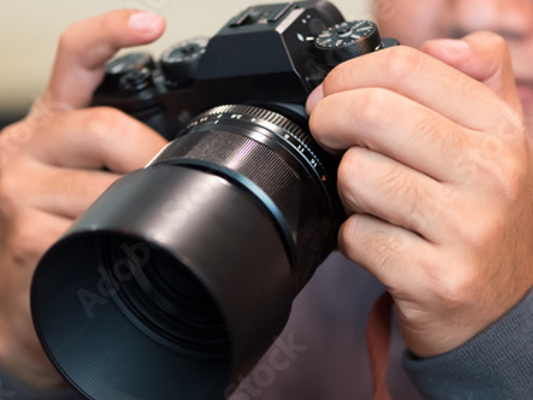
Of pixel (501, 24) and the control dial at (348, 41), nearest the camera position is the control dial at (348, 41).
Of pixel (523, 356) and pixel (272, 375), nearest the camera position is pixel (523, 356).
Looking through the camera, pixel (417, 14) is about 60cm away.
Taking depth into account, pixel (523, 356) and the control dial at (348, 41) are 12cm apart.
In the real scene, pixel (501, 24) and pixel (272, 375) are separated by 18cm, point to point.
